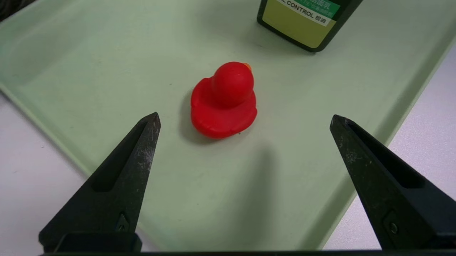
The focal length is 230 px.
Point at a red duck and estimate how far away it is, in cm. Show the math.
Pixel: (224, 101)
Endpoints: (219, 67), (226, 137)
Span in the image = sqrt((226 - 219)^2 + (137 - 67)^2) = 70 px
Actual span: about 4.3 cm
Depth = focal length * actual span / span in the image = 230 * 4.3 / 70 = 14.1 cm
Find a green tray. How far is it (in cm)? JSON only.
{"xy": [71, 71], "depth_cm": 16.9}
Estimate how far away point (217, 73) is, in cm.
13.8
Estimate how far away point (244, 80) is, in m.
0.135
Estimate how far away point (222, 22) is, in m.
0.195
